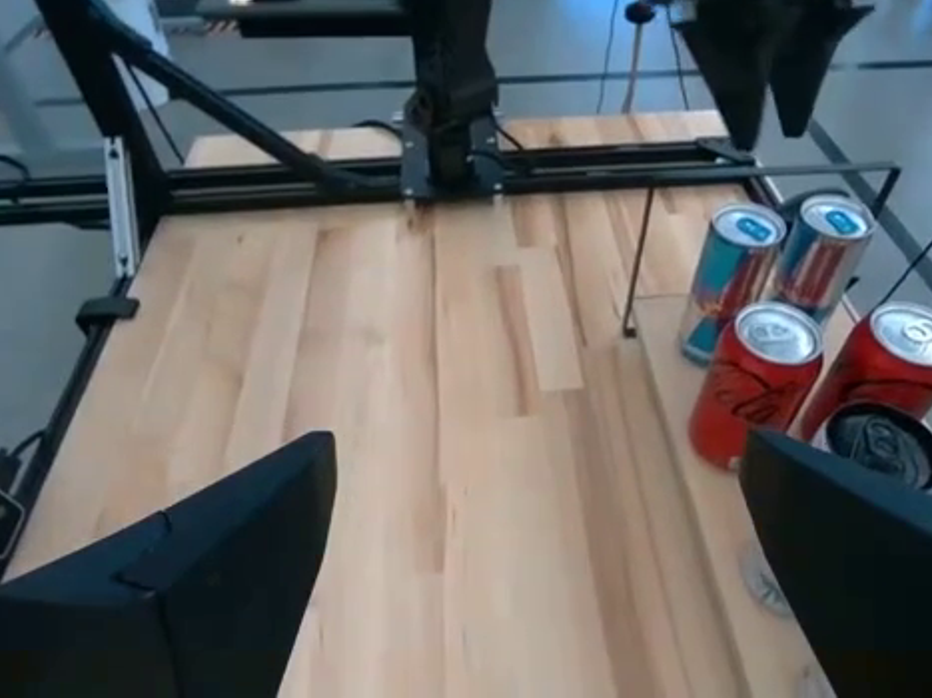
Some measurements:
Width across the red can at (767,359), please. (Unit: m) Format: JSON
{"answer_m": 0.059}

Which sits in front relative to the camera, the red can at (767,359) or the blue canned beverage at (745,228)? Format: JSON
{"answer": "red can"}

